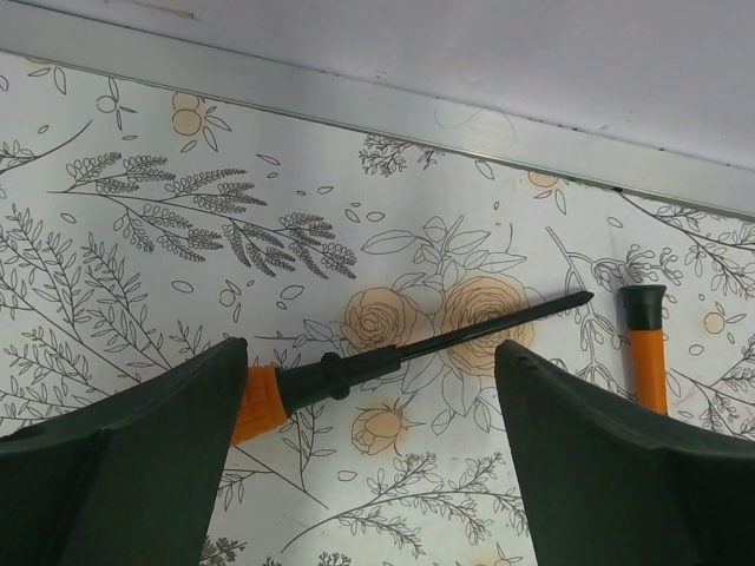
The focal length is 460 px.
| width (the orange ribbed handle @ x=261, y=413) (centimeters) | 1.4 |
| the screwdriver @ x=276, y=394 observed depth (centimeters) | 14.4 |
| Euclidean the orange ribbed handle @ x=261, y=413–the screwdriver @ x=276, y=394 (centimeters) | 0.7 |
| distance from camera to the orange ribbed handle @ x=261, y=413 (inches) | 5.6 |
